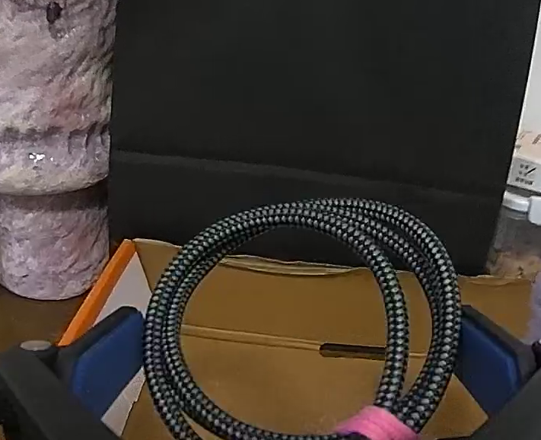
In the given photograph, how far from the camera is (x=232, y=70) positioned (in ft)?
1.077

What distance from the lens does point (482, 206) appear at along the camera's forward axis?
13.54 inches

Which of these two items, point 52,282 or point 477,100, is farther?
point 52,282

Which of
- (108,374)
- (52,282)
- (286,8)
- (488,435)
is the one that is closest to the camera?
(488,435)

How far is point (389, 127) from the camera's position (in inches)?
13.07

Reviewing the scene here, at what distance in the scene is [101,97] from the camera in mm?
360

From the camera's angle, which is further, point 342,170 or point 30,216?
point 30,216

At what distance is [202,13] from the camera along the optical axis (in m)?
0.316

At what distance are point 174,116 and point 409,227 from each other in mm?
225

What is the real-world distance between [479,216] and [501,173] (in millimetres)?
32

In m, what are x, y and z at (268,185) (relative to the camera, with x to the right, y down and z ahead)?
(-0.001, -0.022, 0.354)

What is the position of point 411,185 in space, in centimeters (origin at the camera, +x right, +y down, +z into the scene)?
(8.7, -2.1, 34.5)

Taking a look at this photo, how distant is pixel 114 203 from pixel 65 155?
0.046 metres

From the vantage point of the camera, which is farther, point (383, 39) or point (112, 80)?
point (112, 80)

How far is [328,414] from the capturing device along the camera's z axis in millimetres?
335

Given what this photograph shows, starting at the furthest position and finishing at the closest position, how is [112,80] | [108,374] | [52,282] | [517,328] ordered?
[52,282] → [517,328] → [112,80] → [108,374]

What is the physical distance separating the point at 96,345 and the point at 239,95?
0.781 ft

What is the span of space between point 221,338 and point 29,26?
0.242 m

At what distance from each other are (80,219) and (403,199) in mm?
227

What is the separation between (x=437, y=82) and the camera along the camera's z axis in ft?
1.037

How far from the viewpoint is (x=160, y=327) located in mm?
138

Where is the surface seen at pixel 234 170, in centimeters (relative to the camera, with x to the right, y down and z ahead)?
(-2.2, -3.0, 35.2)

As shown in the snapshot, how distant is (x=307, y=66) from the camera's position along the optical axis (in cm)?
32.4
